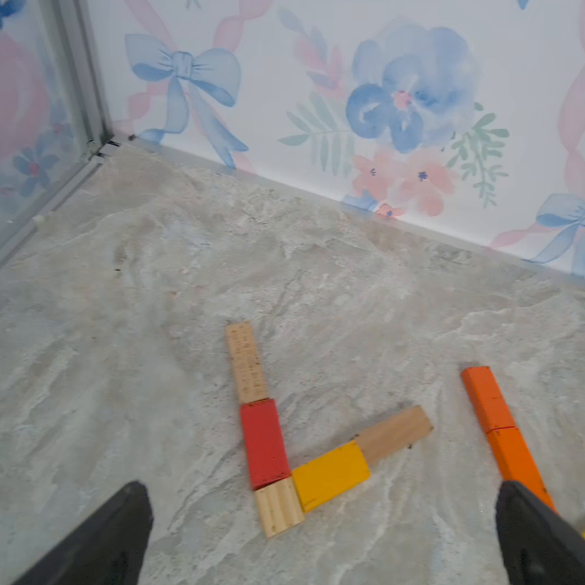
The red block at (264,444) appears at a camera distance of 29 centimeters.
End to end, the yellow block at (331,474) spans about 6 centimeters.
